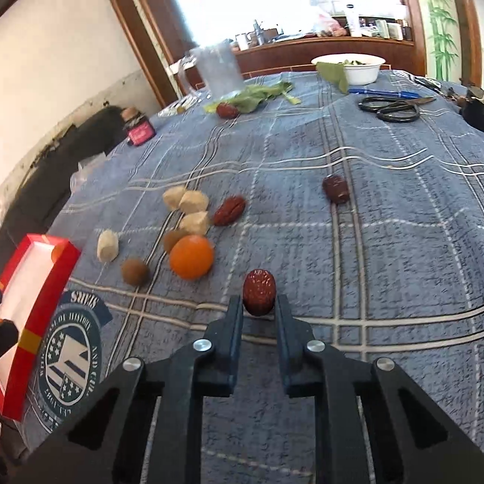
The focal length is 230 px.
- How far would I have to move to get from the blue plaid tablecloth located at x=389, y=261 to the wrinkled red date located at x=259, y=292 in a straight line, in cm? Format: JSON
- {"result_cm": 8.3}
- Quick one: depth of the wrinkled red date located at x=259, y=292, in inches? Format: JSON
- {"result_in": 4.7}
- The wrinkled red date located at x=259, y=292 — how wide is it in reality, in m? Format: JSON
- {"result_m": 0.018}
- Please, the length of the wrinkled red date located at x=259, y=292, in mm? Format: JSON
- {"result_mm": 26}
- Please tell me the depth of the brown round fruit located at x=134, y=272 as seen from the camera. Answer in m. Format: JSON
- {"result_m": 0.161}
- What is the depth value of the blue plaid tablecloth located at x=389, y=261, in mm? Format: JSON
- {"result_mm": 125}
